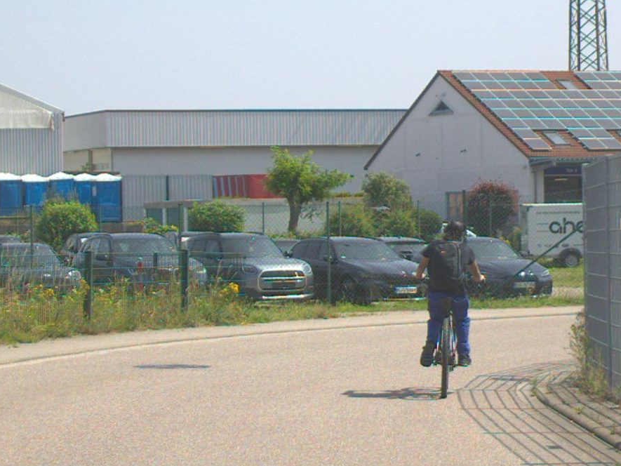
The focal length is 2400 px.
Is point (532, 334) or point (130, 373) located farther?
point (532, 334)

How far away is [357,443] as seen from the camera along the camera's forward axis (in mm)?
16653

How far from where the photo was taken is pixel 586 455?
15.9m

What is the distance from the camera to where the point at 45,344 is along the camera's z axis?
1140 inches

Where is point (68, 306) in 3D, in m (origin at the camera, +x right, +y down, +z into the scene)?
(-3.15, 0.95, 31.31)

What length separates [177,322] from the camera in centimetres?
3328

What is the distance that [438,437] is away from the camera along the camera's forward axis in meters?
17.3

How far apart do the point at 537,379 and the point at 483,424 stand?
226 inches

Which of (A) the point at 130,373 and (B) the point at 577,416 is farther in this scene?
(A) the point at 130,373

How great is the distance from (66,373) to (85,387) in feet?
6.99

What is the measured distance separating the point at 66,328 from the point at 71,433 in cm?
1358

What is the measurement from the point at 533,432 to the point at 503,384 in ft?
18.2

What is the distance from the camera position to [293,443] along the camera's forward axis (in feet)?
54.9

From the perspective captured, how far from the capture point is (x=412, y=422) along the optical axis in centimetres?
1870

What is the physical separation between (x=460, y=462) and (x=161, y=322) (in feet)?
58.8

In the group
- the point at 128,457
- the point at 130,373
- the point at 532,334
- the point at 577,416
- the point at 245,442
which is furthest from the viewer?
the point at 532,334

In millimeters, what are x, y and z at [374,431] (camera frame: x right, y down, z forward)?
(473, 1458, 17707)

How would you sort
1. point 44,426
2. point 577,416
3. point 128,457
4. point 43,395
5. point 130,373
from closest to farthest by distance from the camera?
point 128,457 → point 44,426 → point 577,416 → point 43,395 → point 130,373

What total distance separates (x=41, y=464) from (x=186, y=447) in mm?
1524

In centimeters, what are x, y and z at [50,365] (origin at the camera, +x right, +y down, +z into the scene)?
(-276, 139, 2552)

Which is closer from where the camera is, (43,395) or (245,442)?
(245,442)

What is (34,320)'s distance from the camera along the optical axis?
30.4m

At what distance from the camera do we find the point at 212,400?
20662 mm
